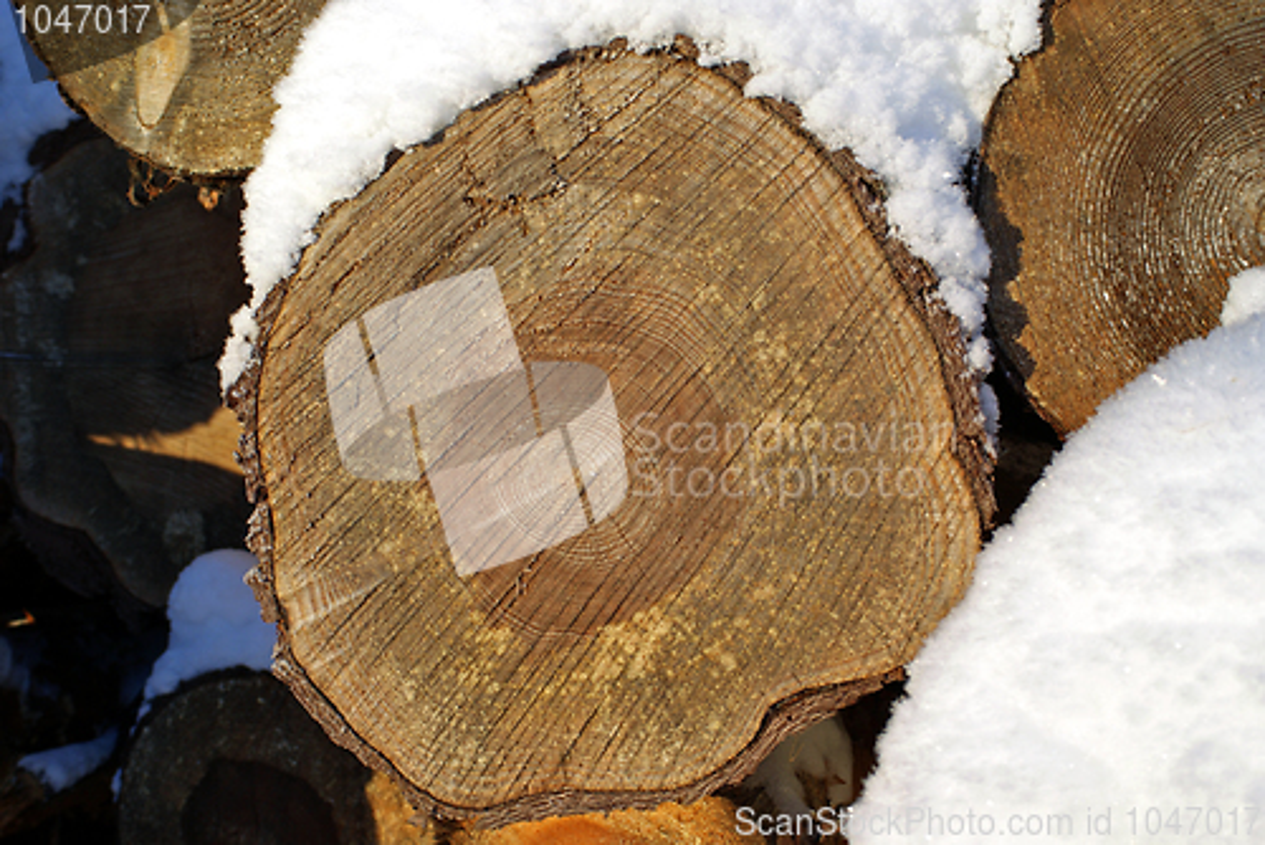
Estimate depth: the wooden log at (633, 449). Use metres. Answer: The wooden log at (633, 449) sits about 0.372 m away.
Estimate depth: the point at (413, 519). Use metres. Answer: The point at (413, 519) sits about 0.385 m away.
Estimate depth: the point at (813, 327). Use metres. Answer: The point at (813, 327) sits about 0.370 m away.
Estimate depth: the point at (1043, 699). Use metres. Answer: The point at (1043, 699) sits about 0.405 m away.
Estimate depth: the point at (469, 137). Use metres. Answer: The point at (469, 137) sits about 0.386 m away.
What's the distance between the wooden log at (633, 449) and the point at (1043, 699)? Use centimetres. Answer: About 23.9 cm apart.
